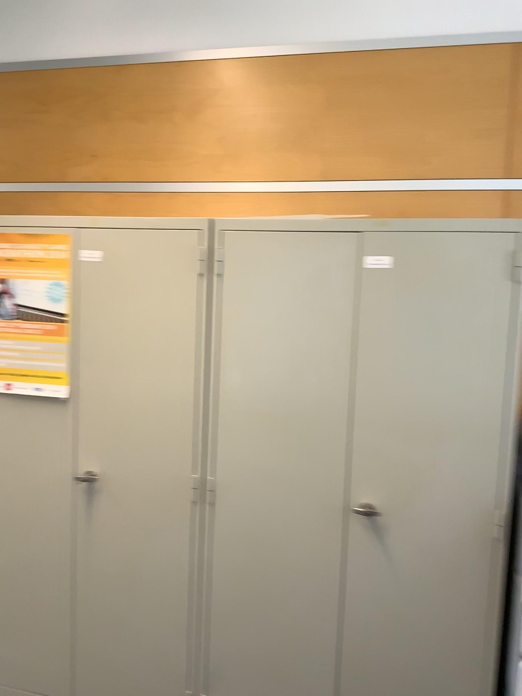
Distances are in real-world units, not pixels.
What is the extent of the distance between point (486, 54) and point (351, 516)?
179 centimetres

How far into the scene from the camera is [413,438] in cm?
186

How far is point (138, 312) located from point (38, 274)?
0.41 m

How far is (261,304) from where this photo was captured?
1941 millimetres

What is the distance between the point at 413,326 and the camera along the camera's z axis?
1839 millimetres

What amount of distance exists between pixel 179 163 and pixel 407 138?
0.96 metres

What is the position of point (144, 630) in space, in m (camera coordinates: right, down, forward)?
(-0.42, 1.07, 2.12)

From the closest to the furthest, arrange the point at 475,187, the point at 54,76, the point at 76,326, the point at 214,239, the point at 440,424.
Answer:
the point at 440,424 → the point at 214,239 → the point at 76,326 → the point at 475,187 → the point at 54,76

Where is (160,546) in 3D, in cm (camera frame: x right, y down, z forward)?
(-36, 74, 208)

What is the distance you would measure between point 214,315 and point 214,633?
1.13 metres

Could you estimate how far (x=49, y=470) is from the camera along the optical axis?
2.16 meters

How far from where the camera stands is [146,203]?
2.55 metres

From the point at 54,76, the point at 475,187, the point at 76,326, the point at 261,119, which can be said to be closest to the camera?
the point at 76,326

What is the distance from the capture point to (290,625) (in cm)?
200

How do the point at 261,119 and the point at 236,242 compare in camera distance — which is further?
the point at 261,119

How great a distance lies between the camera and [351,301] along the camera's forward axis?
6.15 feet

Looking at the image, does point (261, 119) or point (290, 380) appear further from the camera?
point (261, 119)

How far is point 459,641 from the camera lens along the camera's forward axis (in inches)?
73.6

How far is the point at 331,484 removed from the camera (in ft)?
6.34

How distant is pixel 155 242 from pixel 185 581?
1210 millimetres

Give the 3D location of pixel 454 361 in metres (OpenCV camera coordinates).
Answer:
(0.61, 0.07, 1.82)

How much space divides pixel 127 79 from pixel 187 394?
146 centimetres

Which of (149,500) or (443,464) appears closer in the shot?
(443,464)
